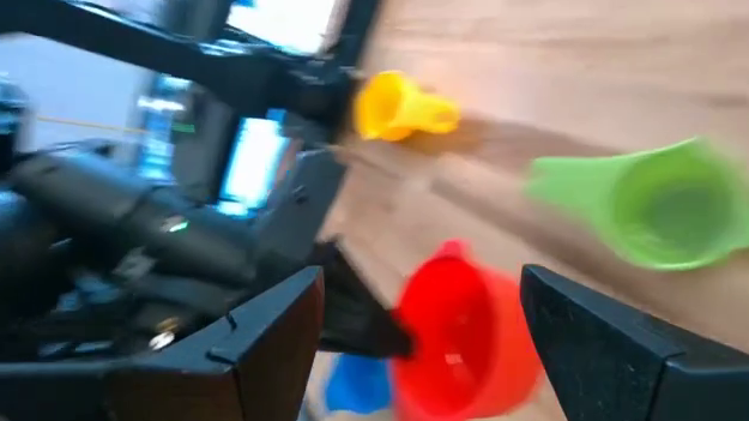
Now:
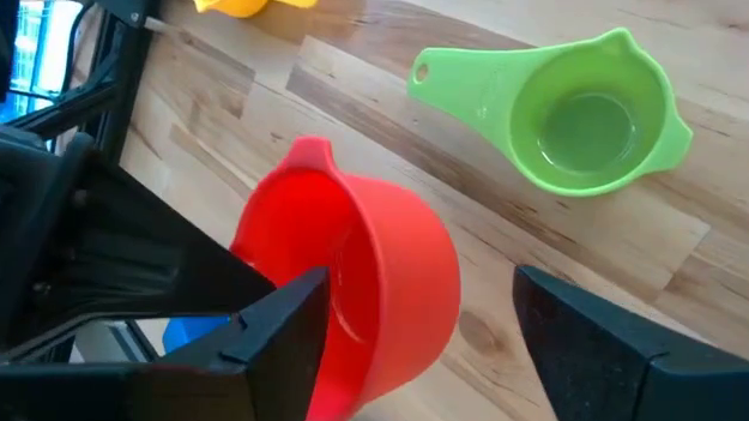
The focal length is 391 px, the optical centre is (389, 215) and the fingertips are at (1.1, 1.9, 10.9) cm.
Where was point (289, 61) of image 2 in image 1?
[432, 171]
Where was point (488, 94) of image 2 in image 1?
[590, 191]
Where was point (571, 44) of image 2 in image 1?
[651, 152]
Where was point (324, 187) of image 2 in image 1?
[461, 270]
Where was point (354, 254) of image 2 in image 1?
[476, 319]
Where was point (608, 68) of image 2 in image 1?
[687, 168]
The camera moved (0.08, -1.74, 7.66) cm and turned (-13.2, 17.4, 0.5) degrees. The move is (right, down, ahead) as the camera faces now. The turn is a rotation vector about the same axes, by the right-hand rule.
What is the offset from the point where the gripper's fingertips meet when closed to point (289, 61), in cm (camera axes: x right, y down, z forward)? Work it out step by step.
Match in image 1: (432, 171)
Lens distortion: small
Without the rotation = (432, 171) rotated by (13.2, -17.4, -0.5) degrees = (310, 74)
Shift in x = 310 − 289 = 21 px
Pixels from centre = 310 − 389 = -79 px
Depth = (focal length × move right − pixels from centre × move ahead) / shift = (391 × 0.08 − (-79) × 7.66) / 21 = (31.28 − (-605.14)) / 21 = 636.42 / 21 = 30.3 cm
Right of the camera ≈ -7.9 cm
Down from the camera ≈ -12.0 cm
Offset = (right, down, depth) − fingertips = (-7.9, -12.0, 30.3) − (1.1, 1.9, 10.9) = (-9.0, -13.9, 19.4) cm
Would the fingertips close on that exact spot? no
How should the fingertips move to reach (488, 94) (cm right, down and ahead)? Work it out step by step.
Match in image 1: (590, 191)
Lens distortion: small
Without the rotation = (590, 191) rotated by (13.2, -17.4, -0.5) degrees = (460, 103)
Shift in x = 460 − 488 = -28 px
Pixels from centre = 460 − 389 = 71 px
Depth = (focal length × move right − pixels from centre × move ahead) / shift = (391 × 0.08 − 71 × 7.66) / (-28) = (31.28 − 543.86) / (-28) = -512.58 / (-28) = 18.3 cm
Right of the camera = (x − centre x) × depth / focal length = (488 − 389) × 18.3 / 391 = 4.6 cm
Down from the camera = (y − centre y) × depth / focal length = (94 − 215) × 18.3 / 391 = -5.7 cm
Offset = (right, down, depth) − fingertips = (4.6, -5.7, 18.3) − (1.1, 1.9, 10.9) = (3.5, -7.6, 7.4) cm
Would the fingertips close on that exact spot? no
